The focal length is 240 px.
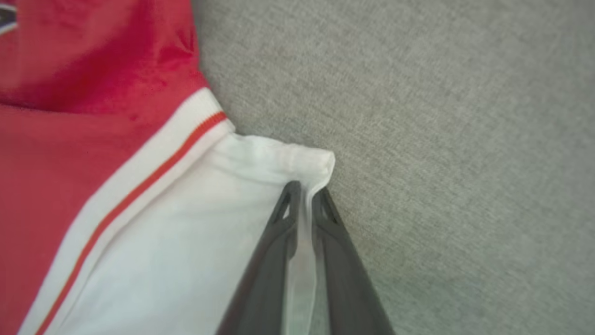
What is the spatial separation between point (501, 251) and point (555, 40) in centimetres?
9.3

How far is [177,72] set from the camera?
0.303 ft

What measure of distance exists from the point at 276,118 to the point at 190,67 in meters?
0.039

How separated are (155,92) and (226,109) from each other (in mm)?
29

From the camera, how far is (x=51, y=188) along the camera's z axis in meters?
0.098

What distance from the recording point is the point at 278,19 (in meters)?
0.093

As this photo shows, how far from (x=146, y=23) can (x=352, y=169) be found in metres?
0.098

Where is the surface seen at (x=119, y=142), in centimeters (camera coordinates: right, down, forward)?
(-7.4, -1.0, 9.6)

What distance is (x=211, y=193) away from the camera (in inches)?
3.93

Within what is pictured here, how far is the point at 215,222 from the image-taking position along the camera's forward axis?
101mm

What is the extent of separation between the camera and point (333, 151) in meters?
0.097

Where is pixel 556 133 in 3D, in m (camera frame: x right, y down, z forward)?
(0.111, -0.014, 0.096)

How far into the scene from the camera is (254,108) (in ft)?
0.316

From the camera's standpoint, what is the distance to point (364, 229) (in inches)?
3.98

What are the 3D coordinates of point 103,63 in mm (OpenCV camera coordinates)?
(-78, -42, 91)

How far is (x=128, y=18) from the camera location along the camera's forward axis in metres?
0.087

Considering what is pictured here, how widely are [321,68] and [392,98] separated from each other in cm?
3.1

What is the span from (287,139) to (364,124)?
3.2 centimetres
